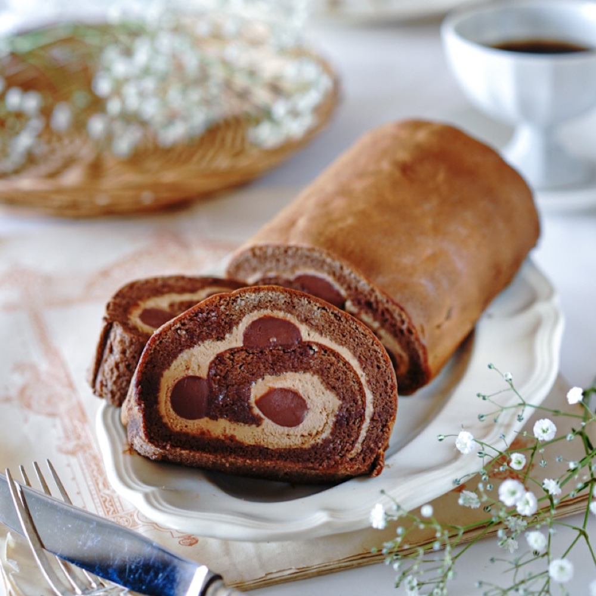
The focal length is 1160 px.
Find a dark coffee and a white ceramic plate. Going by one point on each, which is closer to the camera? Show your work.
Dark coffee: at (542, 46), depth ≈ 65.9 cm
White ceramic plate: at (408, 451), depth ≈ 44.7 cm
Comparison: 44.7 < 65.9
Closer: white ceramic plate
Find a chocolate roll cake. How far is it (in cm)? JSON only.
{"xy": [403, 239], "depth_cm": 50.3}
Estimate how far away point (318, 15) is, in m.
0.84
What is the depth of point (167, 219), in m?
0.66
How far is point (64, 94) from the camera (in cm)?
74.1
